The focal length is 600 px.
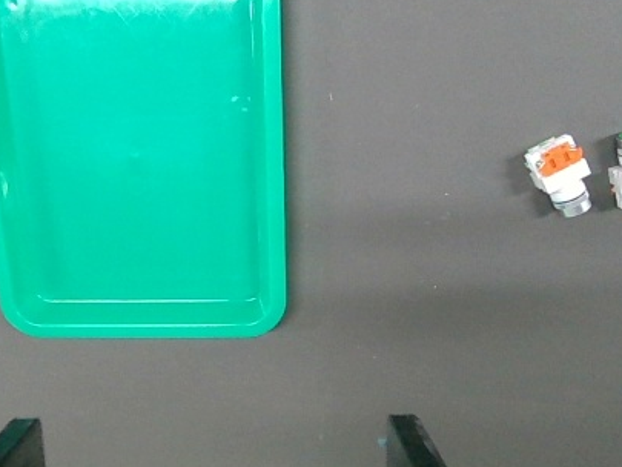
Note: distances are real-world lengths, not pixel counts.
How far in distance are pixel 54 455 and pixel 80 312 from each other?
17.7 centimetres

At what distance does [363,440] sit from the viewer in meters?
0.603

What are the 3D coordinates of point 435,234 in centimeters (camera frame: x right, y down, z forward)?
(10.9, 0.1, 54.3)

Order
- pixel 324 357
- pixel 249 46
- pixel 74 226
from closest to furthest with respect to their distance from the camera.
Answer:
pixel 249 46, pixel 74 226, pixel 324 357

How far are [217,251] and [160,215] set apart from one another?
0.061m

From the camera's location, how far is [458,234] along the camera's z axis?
1.784 feet

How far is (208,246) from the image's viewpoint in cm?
53.9

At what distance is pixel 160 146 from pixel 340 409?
12.09 inches

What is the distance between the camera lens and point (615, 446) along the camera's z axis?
2.006 ft

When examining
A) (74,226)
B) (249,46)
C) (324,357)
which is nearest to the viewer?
(249,46)

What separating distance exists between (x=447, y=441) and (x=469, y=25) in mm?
392

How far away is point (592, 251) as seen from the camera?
1.811 feet

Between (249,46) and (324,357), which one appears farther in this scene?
(324,357)

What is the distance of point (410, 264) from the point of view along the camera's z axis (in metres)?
0.551

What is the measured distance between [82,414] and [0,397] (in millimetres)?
85

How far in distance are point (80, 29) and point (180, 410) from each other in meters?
0.371

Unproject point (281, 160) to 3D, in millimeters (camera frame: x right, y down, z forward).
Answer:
(-25, -60, 492)

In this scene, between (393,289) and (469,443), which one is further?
(469,443)

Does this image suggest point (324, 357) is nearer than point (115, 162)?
No

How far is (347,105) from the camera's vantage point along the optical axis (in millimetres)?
508

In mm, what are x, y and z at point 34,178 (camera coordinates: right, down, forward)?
(-250, -49, 516)

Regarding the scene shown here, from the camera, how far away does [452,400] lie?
592 millimetres

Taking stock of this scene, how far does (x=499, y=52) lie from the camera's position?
0.500m
